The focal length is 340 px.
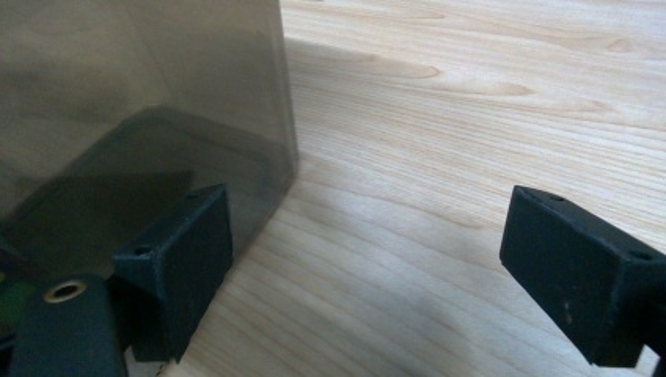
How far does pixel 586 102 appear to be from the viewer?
174mm

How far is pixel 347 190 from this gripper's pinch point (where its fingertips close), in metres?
0.04

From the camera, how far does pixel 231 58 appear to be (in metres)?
0.10

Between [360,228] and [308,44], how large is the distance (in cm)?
14.9

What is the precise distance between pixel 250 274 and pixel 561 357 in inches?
4.41

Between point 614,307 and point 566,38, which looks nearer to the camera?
point 614,307

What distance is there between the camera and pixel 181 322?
6.8 cm

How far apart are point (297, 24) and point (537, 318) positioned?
0.23 metres

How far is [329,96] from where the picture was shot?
19.8 centimetres

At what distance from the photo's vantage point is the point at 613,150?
0.507 feet

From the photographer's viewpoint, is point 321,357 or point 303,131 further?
point 303,131

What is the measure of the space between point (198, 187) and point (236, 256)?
5.7 centimetres

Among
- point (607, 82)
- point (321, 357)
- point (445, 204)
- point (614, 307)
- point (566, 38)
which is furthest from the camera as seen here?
point (566, 38)

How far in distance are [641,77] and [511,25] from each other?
7.9 cm

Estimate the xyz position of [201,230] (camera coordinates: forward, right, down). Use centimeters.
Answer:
(7.7, -2.9, 0.9)

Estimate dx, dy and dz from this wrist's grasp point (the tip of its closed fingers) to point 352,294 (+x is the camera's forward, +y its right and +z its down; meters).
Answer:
(0.016, -0.001, 0.033)

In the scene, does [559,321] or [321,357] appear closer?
[559,321]

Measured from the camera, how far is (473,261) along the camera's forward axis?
131mm

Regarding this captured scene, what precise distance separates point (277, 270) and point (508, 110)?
0.462ft

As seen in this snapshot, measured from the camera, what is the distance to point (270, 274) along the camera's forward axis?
0.448 ft

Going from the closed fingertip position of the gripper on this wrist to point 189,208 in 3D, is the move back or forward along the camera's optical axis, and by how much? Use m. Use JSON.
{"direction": "back", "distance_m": 0.033}

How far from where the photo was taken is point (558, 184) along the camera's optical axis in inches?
5.77

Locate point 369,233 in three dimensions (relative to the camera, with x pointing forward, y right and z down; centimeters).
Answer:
(14.3, 1.6, 1.9)

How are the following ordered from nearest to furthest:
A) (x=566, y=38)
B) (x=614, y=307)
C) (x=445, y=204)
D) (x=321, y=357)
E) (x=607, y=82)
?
(x=614, y=307)
(x=321, y=357)
(x=445, y=204)
(x=607, y=82)
(x=566, y=38)

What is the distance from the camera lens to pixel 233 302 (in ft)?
0.43

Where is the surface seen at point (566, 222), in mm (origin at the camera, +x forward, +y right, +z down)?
(72, 50, 7)

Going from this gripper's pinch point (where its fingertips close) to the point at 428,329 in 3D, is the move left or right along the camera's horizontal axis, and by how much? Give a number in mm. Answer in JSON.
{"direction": "right", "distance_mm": 24}
